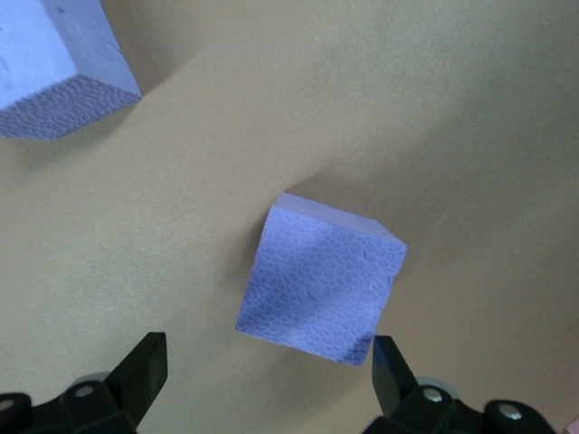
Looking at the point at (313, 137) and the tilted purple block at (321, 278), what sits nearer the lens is the tilted purple block at (321, 278).
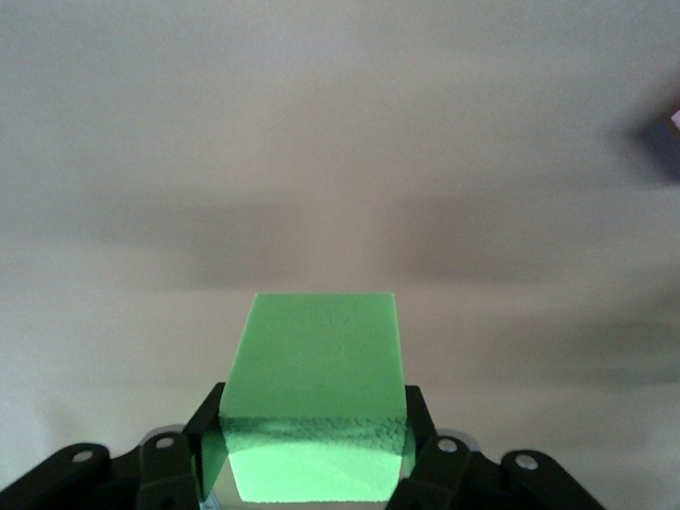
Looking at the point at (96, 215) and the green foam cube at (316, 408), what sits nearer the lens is the green foam cube at (316, 408).
